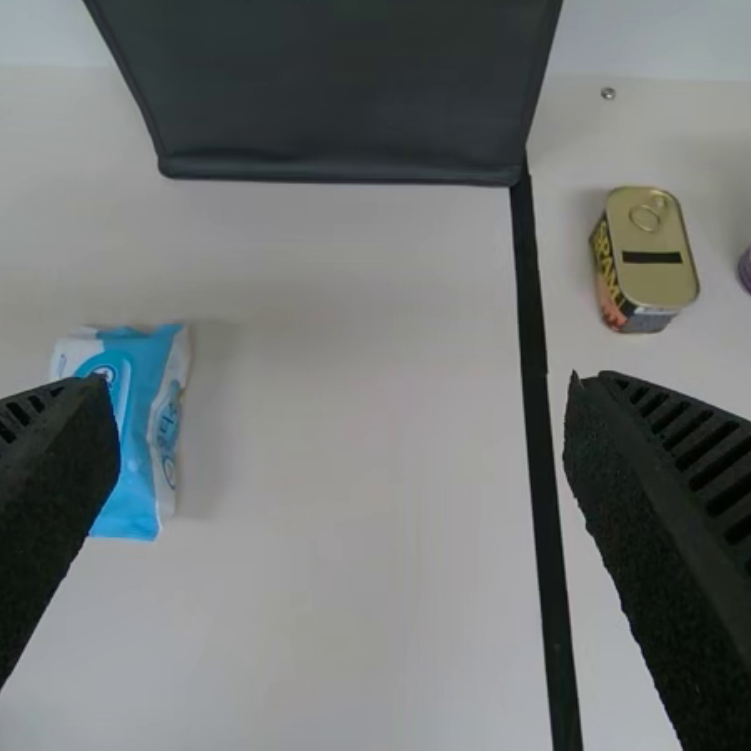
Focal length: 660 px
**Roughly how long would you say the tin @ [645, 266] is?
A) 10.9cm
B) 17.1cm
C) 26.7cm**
A

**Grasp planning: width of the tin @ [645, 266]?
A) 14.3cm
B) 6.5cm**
B

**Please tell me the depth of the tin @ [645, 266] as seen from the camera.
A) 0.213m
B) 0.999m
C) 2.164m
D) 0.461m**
D

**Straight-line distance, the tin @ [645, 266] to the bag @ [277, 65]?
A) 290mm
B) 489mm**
A

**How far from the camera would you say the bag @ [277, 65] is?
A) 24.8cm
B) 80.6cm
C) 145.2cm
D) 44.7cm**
D

